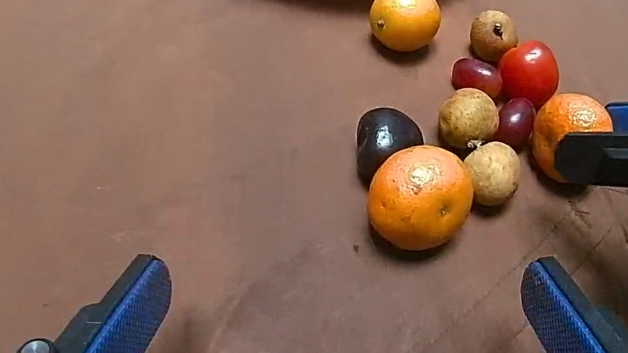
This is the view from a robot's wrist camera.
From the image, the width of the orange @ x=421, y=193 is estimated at 35 mm.
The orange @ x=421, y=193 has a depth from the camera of 137 mm.
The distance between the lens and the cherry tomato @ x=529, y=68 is 189 mm.
